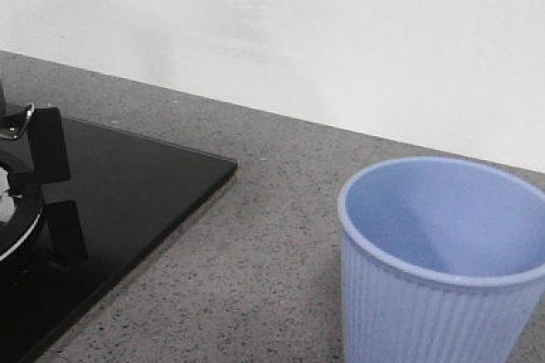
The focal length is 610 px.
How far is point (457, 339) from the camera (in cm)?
21.4
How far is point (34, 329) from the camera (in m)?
0.309
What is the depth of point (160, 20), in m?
0.534
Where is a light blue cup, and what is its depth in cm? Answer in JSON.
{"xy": [456, 246], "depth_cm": 27.1}
